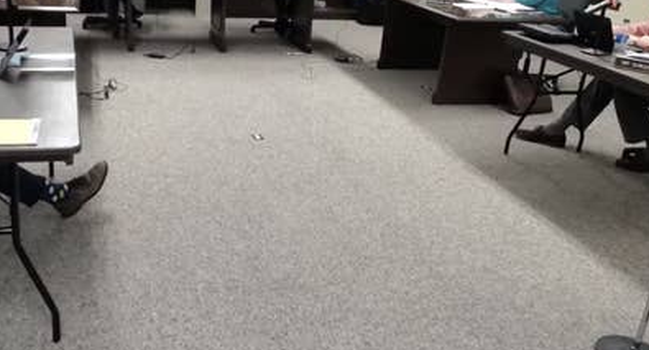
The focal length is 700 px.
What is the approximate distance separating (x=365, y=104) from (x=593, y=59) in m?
1.71

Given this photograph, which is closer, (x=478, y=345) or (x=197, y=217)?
(x=478, y=345)

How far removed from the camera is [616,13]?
23.1 feet

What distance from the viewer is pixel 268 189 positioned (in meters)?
3.37

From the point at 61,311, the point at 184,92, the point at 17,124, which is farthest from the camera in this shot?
the point at 184,92

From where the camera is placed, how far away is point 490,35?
16.0ft

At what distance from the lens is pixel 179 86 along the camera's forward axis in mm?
4943

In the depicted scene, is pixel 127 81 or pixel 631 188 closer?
pixel 631 188

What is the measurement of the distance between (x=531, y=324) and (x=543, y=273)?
1.31 ft

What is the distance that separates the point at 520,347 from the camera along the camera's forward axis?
2.40m

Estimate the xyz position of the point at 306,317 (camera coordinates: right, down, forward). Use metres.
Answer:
(-0.07, 0.48, 2.41)

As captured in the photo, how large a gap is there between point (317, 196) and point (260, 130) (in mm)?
957

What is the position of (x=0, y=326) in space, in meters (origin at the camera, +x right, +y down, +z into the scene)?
(-1.02, 0.48, 2.16)

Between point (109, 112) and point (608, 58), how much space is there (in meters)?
2.79

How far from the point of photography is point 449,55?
4899mm

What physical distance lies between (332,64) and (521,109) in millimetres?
1681

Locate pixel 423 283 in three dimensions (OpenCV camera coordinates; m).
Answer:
(0.36, 0.40, 2.71)

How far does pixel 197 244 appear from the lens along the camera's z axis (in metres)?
2.80

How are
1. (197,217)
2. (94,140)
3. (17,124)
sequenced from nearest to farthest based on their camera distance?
(17,124)
(197,217)
(94,140)

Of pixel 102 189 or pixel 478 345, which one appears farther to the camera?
pixel 102 189

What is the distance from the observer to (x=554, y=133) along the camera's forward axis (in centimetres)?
436

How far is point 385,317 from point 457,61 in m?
2.85

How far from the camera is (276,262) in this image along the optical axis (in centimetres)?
274
